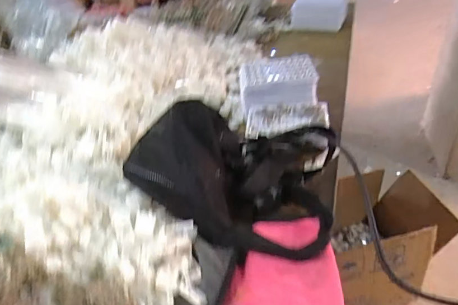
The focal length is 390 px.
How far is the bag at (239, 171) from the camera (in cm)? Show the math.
Edges: (122, 167), (331, 212)
Real size ~ 27.2 cm
Apparent size = sqrt((331 - 122)**2 + (212 - 167)**2) = 214 px
Depth = focal length * real size / apparent size = 390 * 27.2 / 214 = 49.6 cm
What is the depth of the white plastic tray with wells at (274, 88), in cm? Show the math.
Edges: (239, 89), (318, 74)
Real size ~ 14.1 cm
Apparent size = sqrt((318 - 239)**2 + (89 - 74)**2) = 80 px
Depth = focal length * real size / apparent size = 390 * 14.1 / 80 = 68.7 cm
